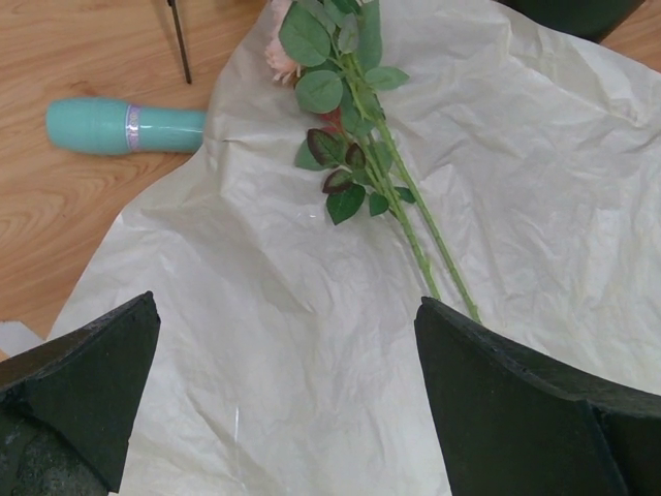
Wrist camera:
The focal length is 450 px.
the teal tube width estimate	3.9 cm.
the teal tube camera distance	33.5 cm.
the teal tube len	11.7 cm.
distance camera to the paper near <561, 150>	38.7 cm.
